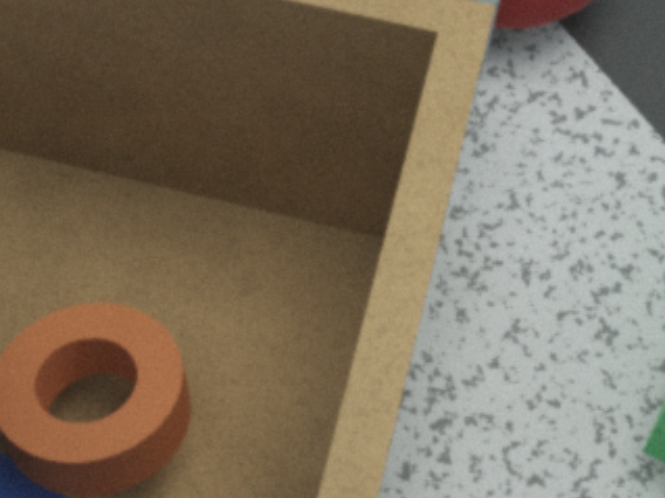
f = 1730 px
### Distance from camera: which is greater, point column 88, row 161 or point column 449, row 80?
Point column 88, row 161.

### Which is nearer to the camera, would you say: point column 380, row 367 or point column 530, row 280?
Point column 380, row 367.

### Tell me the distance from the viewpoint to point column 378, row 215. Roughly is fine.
Approx. 588 mm.

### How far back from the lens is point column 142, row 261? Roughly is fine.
Approx. 588 mm.

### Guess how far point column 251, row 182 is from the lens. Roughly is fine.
Approx. 588 mm.

